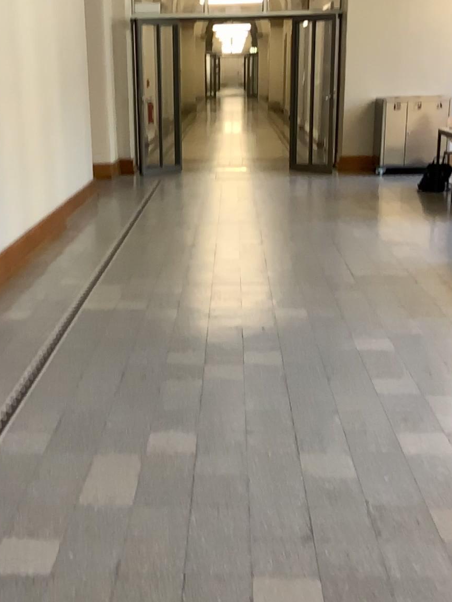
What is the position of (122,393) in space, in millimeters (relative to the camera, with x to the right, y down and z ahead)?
(-482, 432, 3862)

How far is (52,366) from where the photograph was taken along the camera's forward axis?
4197 millimetres

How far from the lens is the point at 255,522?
2776 mm

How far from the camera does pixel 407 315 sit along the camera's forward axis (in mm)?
4905

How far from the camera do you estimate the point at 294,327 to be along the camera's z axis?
15.6 ft

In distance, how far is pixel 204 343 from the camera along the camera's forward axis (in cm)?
453

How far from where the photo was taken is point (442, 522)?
9.11 feet

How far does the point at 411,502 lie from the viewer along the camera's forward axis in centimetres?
290

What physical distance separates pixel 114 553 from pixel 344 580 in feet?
2.31

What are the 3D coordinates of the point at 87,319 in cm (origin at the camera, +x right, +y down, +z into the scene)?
(-82, 11, 490)

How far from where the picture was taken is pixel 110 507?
287 cm

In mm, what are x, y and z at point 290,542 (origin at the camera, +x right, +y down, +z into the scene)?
(202, 763, 2664)

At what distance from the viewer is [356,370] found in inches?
163
